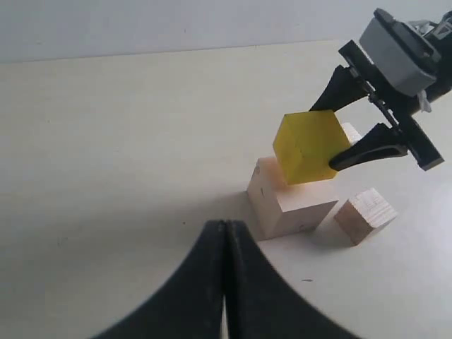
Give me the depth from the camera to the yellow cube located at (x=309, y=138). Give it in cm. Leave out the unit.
36.9
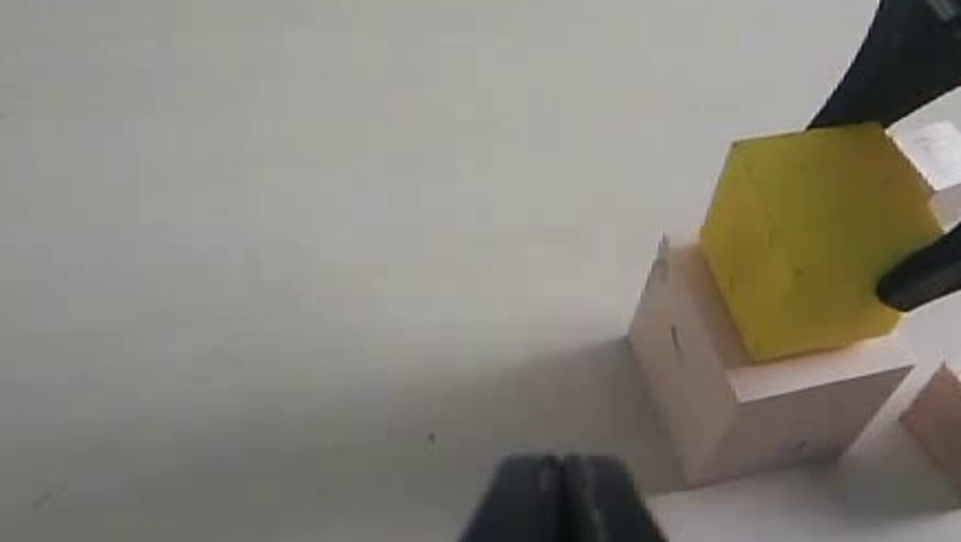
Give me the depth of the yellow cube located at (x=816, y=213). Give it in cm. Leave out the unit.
38.0
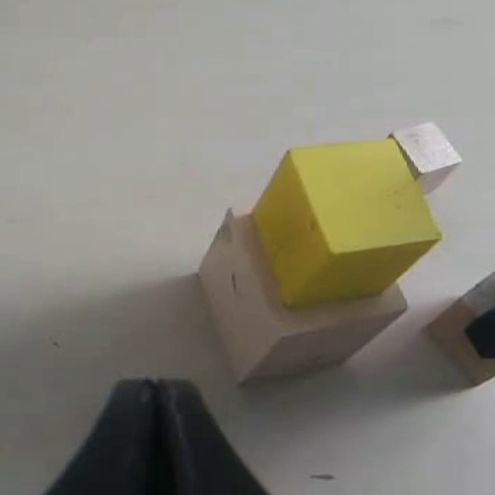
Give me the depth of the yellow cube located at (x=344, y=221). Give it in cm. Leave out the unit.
32.3
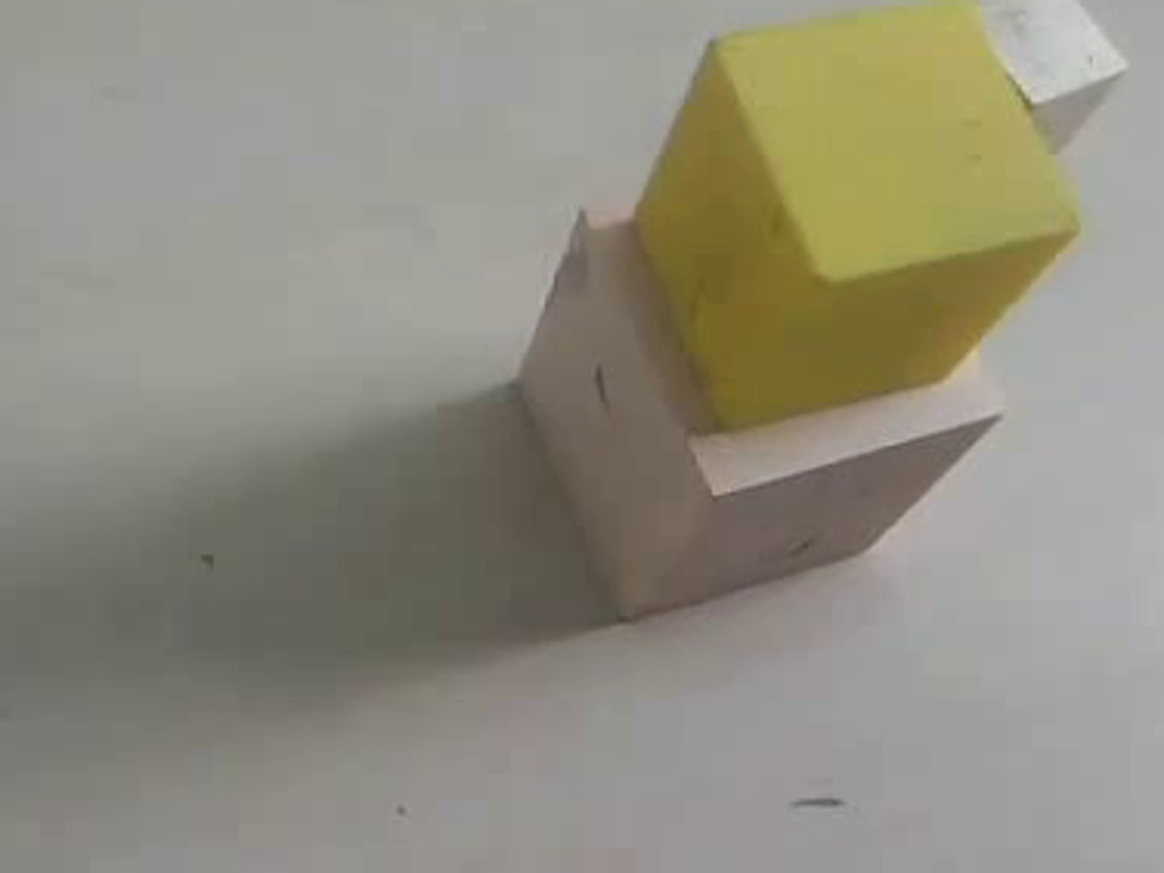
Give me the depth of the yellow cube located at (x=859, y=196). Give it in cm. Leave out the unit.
29.7
